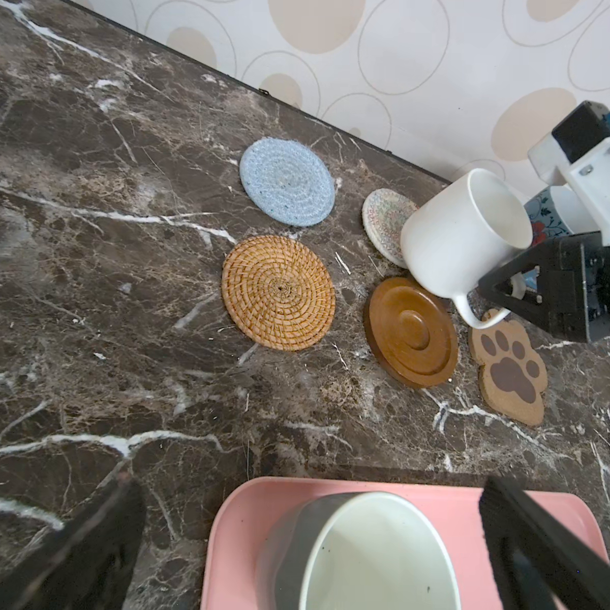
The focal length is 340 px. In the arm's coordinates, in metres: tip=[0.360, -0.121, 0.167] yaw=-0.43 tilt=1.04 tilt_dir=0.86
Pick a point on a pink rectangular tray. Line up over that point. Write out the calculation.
Pink rectangular tray: pixel (265, 496)
Where the gripper would land: (205, 508)
Gap right in the picture ≈ 0.037 m
Gap up in the picture ≈ 0.006 m
Picture right, in the arm's axes = (cos(yaw), sin(yaw)) = (cos(-0.43), sin(-0.43)) = (0.909, -0.417)
Picture up, in the arm's axes = (-sin(yaw), cos(yaw)) = (0.417, 0.909)
Move = gap right * picture right + gap up * picture up = 0.037 * (0.909, -0.417) + 0.006 * (0.417, 0.909) = (0.036, -0.010) m
Target = tip + move = (0.360, -0.121) + (0.036, -0.010) = (0.396, -0.131) m
Distance to move = sqrt(0.036^2 + (-0.010)^2) = 0.037 m
Lined up already (within 0.02 m)? 0.037 >= 0.02, so no
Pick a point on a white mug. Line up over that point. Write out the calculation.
White mug: pixel (468, 230)
Where the gripper would land: (205, 508)
Gap right in the picture ≈ 0.172 m
Gap up in the picture ≈ 0.191 m
Picture right, in the arm's axes = (cos(yaw), sin(yaw)) = (cos(-0.43), sin(-0.43)) = (0.909, -0.417)
Picture up, in the arm's axes = (-sin(yaw), cos(yaw)) = (0.417, 0.909)
Move = gap right * picture right + gap up * picture up = 0.172 * (0.909, -0.417) + 0.191 * (0.417, 0.909) = (0.236, 0.102) m
Target = tip + move = (0.360, -0.121) + (0.236, 0.102) = (0.596, -0.019) m
Distance to move = sqrt(0.236^2 + 0.102^2) = 0.257 m
Lined up already (within 0.02 m)? 0.257 >= 0.02, so no
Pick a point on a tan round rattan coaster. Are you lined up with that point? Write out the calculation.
Tan round rattan coaster: pixel (278, 291)
Where the gripper would land: (205, 508)
Gap right in the picture ≈ 0.039 m
Gap up in the picture ≈ 0.157 m
Picture right, in the arm's axes = (cos(yaw), sin(yaw)) = (cos(-0.43), sin(-0.43)) = (0.909, -0.417)
Picture up, in the arm's axes = (-sin(yaw), cos(yaw)) = (0.417, 0.909)
Move = gap right * picture right + gap up * picture up = 0.039 * (0.909, -0.417) + 0.157 * (0.417, 0.909) = (0.101, 0.126) m
Target = tip + move = (0.360, -0.121) + (0.101, 0.126) = (0.461, 0.005) m
Distance to move = sqrt(0.101^2 + 0.126^2) = 0.161 m
Lined up (within 0.02 m)? 0.161 >= 0.02, so no
